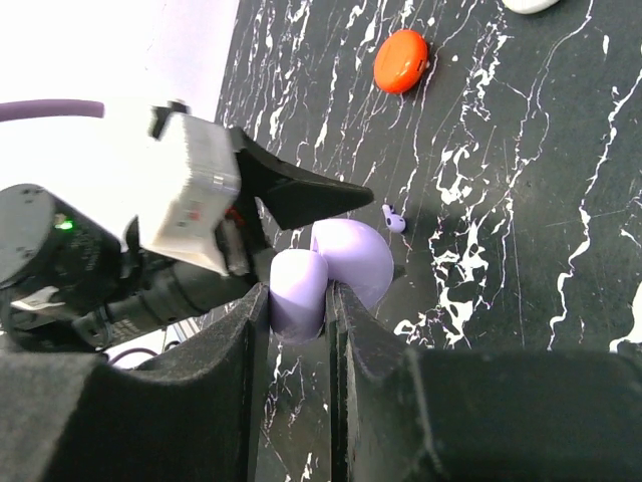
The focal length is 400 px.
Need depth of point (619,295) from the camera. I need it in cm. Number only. 19.2
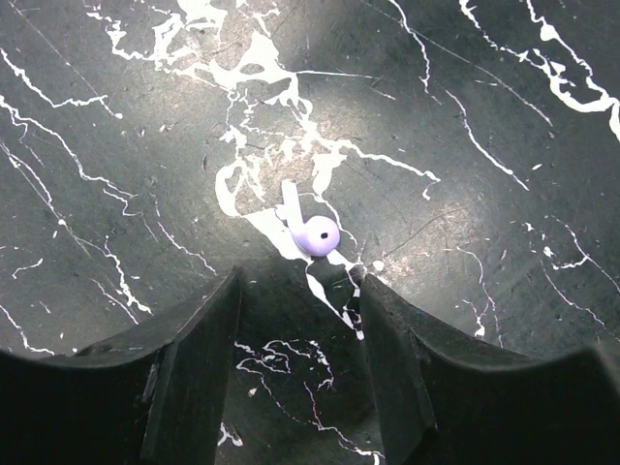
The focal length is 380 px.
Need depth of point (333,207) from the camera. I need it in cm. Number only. 15.4
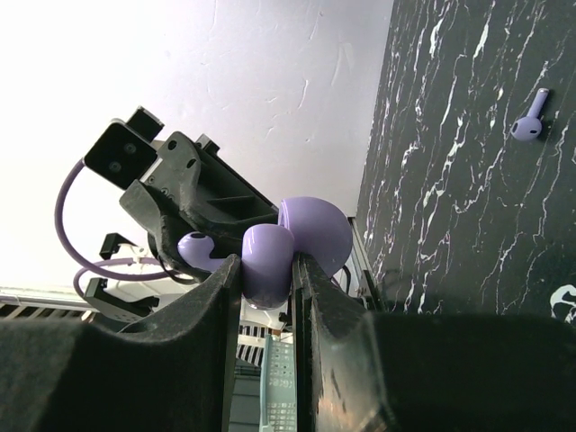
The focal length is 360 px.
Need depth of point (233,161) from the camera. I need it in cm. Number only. 78.3
